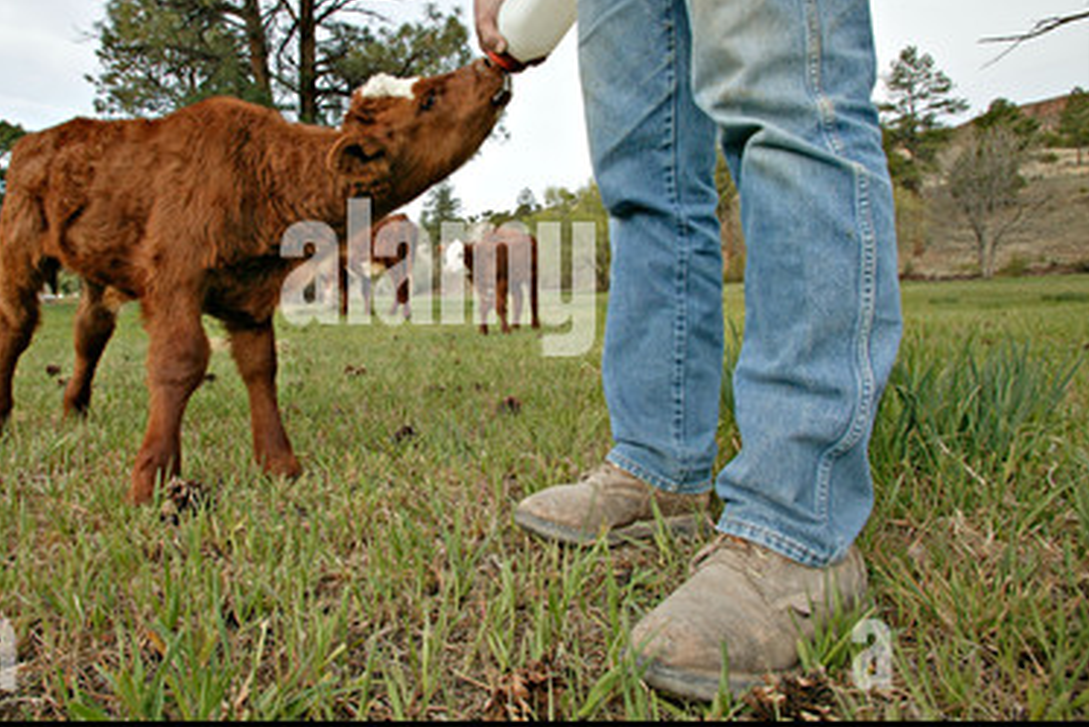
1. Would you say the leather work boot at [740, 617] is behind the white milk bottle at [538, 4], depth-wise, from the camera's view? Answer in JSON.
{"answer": false}
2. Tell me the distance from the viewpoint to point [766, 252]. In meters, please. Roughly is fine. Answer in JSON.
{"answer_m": 0.75}
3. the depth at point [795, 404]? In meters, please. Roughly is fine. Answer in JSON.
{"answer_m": 0.72}
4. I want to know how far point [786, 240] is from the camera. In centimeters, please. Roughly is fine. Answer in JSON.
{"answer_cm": 73}
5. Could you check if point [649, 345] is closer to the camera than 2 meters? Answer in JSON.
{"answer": true}
